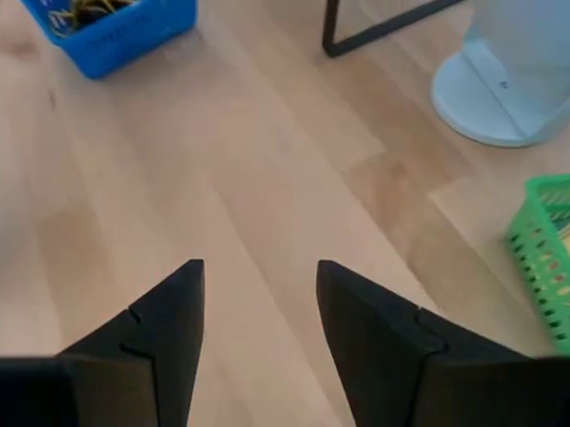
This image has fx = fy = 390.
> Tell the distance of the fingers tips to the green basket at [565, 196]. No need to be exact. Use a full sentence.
From the fingertips, the distance to the green basket at [565, 196] comes to 23 cm.
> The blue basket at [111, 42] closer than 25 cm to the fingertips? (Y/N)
N
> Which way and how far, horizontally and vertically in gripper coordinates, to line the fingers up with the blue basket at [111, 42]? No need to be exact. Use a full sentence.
The sideways and vertical offset from the gripper's axis to the blue basket at [111, 42] is 12 cm to the left and 8 cm up.
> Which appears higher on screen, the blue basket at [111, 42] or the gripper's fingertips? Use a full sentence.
The blue basket at [111, 42] is higher in the 2D image.
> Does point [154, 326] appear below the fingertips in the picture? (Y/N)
Y.
